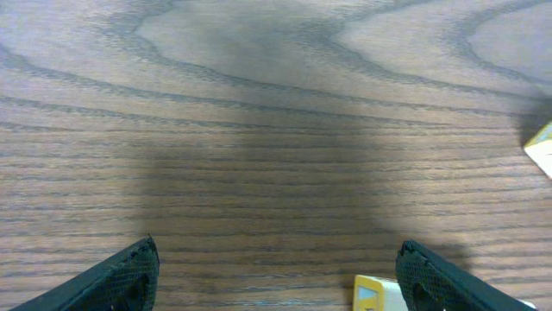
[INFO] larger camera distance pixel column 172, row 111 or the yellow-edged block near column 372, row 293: pixel column 172, row 111
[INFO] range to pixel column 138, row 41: 15.7 cm
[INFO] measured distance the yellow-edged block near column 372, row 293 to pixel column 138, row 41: 17.3 cm
